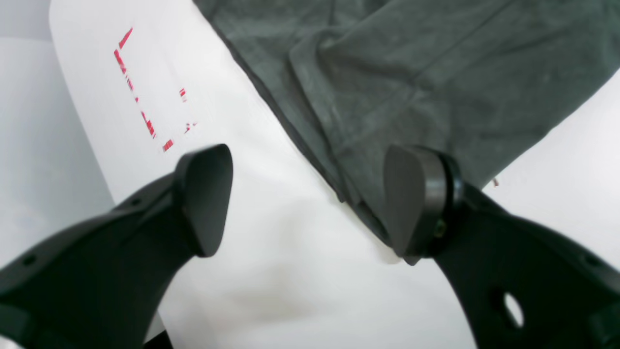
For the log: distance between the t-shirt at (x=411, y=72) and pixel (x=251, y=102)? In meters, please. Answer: 0.149 meters.
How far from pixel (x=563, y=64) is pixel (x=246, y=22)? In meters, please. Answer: 0.229 meters.
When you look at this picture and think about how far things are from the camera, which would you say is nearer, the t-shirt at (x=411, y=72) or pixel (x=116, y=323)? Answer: Pixel (x=116, y=323).
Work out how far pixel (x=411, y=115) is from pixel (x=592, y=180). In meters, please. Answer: 0.101 meters.
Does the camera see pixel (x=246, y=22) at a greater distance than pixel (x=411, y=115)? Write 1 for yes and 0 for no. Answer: 1
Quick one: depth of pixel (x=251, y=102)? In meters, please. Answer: 0.248 meters.
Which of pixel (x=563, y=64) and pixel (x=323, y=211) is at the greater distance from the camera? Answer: Pixel (x=323, y=211).
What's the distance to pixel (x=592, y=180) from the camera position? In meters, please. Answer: 0.140 meters.
